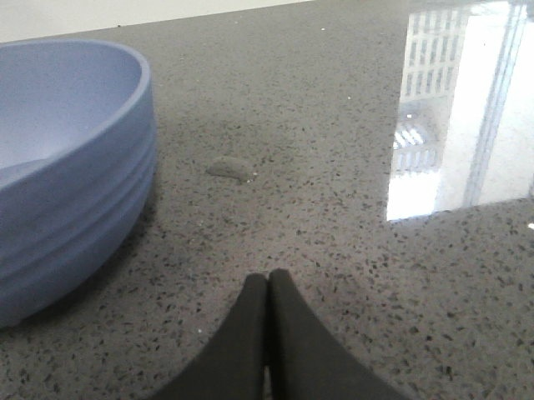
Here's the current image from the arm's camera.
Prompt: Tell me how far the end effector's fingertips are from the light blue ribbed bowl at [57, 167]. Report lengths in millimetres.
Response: 68

